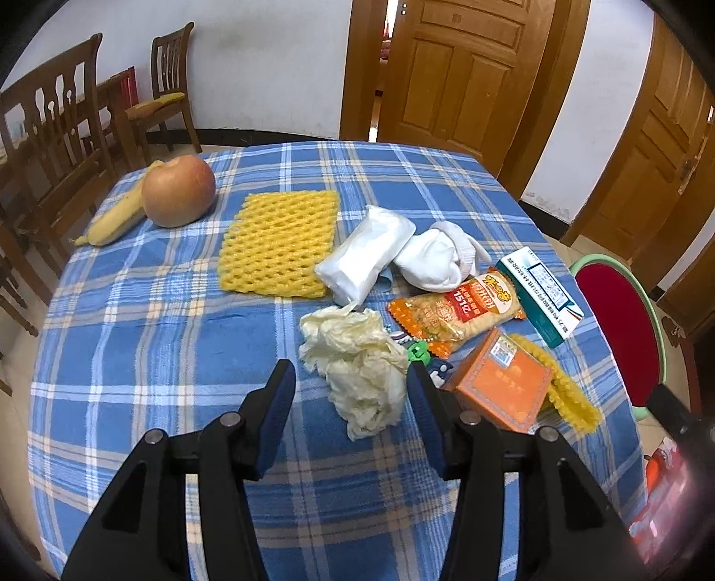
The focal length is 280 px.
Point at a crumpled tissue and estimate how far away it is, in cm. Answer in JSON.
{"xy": [357, 364], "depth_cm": 12.3}
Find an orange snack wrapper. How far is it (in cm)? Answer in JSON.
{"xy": [456, 308], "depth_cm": 17.0}
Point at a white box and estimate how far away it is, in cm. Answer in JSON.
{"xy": [541, 294], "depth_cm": 18.9}
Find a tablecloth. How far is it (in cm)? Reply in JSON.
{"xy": [156, 321], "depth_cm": 16.0}
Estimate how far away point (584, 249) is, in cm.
122.2
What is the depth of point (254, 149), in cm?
31.4
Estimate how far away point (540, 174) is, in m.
1.011
